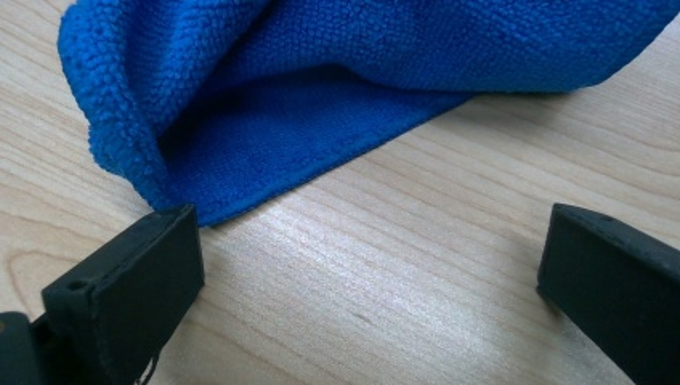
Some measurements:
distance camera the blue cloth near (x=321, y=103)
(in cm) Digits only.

12.1

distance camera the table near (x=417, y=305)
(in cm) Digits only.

9.3

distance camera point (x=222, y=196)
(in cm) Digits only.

10.6

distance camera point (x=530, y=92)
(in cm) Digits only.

11.7

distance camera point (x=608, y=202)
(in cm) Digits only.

10.6

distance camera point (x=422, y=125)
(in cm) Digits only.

12.0

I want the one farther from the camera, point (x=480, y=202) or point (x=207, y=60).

point (x=480, y=202)

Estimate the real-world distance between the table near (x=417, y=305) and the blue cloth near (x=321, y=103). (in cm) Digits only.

7.3

